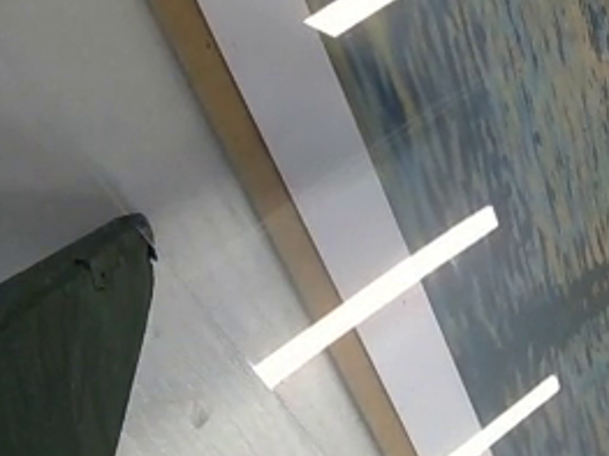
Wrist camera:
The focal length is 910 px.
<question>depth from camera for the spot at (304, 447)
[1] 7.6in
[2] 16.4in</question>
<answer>[1]</answer>
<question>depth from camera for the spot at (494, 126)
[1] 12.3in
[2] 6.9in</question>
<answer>[2]</answer>
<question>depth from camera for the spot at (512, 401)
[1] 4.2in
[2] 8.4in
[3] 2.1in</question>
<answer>[2]</answer>
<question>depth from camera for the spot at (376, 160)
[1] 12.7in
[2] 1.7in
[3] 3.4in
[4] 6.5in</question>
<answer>[4]</answer>
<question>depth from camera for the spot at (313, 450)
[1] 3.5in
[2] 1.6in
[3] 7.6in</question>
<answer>[3]</answer>
